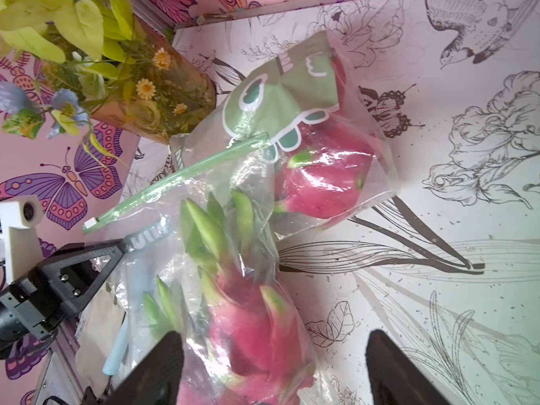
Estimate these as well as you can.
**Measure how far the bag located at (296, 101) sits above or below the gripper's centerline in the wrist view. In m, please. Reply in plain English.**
Roughly 0.051 meters up.

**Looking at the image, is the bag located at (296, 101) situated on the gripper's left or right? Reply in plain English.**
Right!

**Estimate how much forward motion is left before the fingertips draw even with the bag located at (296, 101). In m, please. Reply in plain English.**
Approx. 0.197 meters.

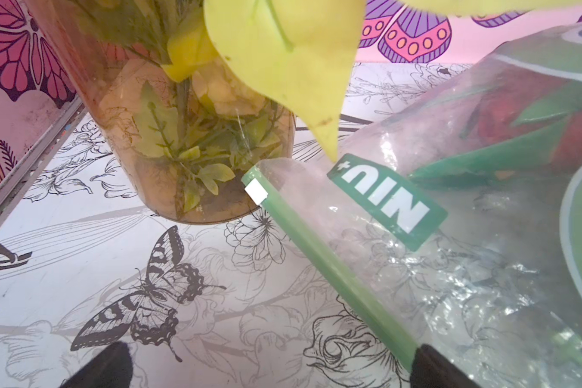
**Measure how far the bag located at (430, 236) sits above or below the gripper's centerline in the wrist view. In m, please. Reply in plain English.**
Roughly 0.008 meters up.

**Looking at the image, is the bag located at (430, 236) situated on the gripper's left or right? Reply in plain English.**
Right!

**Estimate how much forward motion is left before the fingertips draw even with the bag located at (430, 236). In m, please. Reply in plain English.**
Approx. 0.054 meters.

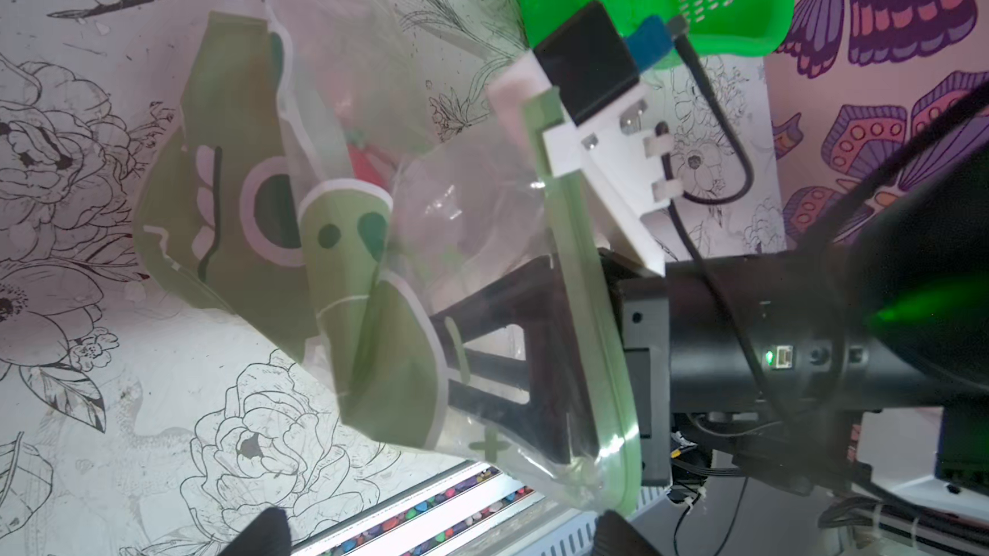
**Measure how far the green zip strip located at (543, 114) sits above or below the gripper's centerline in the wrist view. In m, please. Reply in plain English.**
Roughly 0.086 meters up.

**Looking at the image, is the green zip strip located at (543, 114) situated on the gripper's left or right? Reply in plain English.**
Right!

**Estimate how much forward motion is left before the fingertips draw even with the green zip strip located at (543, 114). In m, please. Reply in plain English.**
Approx. 0.076 meters.

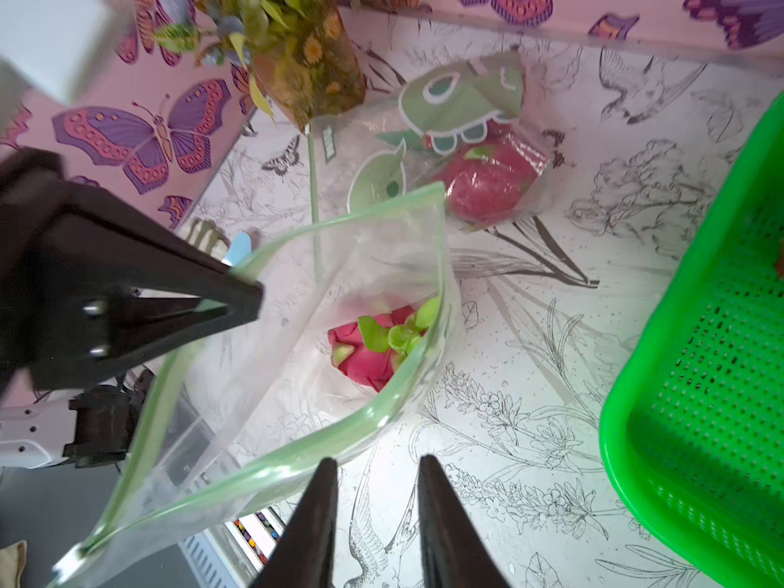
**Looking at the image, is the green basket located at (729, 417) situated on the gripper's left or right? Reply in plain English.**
Right!

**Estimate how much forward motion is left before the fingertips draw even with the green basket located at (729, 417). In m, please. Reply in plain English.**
Approx. 0.158 meters.

